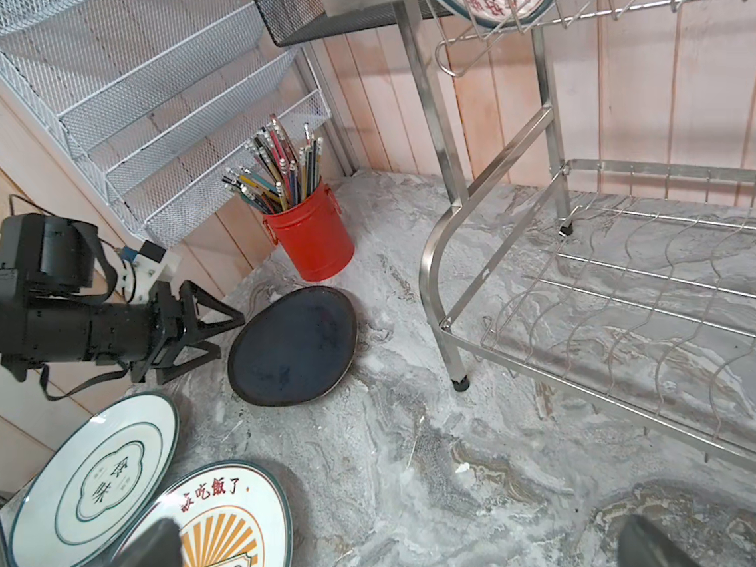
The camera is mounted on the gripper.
Prompt: What's the approach distance from the fingertips to the rack at (x=723, y=310)? A rough figure will do. Spell it out.
Response: two hundred eighty-one millimetres

Prompt: How far apart sideways are the gripper tips and the rack at (x=723, y=310), and in what direction? A rough figure will do. Spell it out.
Response: right: two hundred ninety-three millimetres

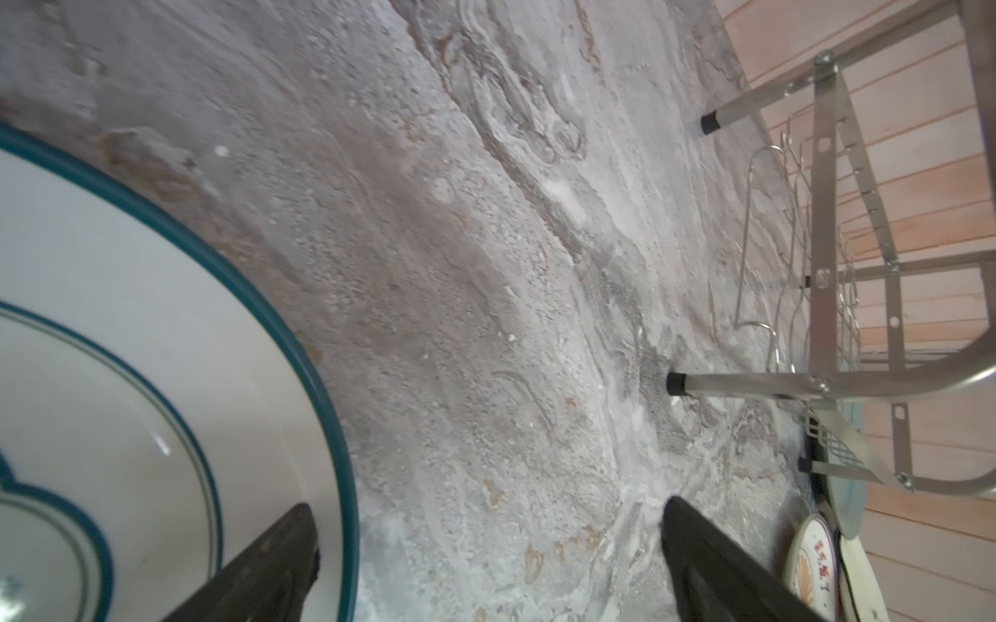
Prompt: What's the approach distance from the fingertips to the white teal-rimmed plate at (x=135, y=349)? A rough figure will do. Spell it out.
Response: eighteen millimetres

Prompt: How far apart sideways are the gripper tips and the white teal-rimmed plate at (x=135, y=349), and in what direction? A rough figure will do. Spell it out.
Response: left: ninety-one millimetres

